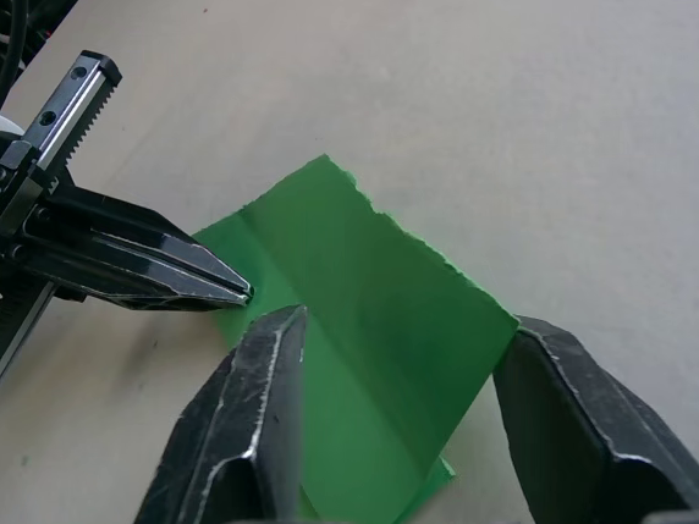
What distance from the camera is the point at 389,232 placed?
132 mm

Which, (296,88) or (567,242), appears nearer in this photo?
(567,242)

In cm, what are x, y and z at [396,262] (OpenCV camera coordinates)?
(1.2, 0.0, 12.6)

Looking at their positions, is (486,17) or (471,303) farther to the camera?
(486,17)

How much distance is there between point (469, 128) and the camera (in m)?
0.147

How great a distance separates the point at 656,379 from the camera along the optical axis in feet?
0.311

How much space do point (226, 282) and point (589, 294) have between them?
0.107 metres

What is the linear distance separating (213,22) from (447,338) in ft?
0.838

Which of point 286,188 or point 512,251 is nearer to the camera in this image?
point 512,251

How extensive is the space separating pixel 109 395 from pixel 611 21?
218mm

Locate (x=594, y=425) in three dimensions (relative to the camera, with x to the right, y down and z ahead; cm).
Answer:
(3.2, 2.2, 6.1)

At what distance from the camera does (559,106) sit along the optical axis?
0.134 metres

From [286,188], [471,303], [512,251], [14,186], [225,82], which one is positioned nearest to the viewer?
[471,303]

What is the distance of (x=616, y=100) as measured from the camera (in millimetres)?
125

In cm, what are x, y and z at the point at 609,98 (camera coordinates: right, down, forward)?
(7.0, -4.4, 12.6)

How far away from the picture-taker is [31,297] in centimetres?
16.2

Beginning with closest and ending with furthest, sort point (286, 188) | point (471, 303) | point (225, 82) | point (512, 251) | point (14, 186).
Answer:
point (471, 303) < point (512, 251) < point (14, 186) < point (286, 188) < point (225, 82)

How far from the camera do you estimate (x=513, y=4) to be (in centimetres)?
15.7

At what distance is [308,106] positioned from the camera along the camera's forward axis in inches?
7.57

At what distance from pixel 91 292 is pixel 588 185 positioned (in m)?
0.151

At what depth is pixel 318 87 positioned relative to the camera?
194 millimetres

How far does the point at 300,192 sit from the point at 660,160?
0.110m

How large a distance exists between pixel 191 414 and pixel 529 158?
110 mm
